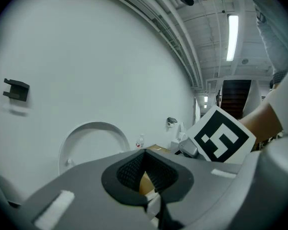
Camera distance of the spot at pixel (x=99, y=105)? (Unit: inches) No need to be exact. 20 in
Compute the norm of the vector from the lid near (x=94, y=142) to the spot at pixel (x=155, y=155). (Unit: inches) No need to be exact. 13 in
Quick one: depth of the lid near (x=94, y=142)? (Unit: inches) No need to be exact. 12 in
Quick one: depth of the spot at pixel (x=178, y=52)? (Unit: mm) 1321 mm
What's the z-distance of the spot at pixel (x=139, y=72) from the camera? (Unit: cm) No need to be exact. 77 cm
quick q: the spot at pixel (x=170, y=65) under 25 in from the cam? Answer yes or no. No
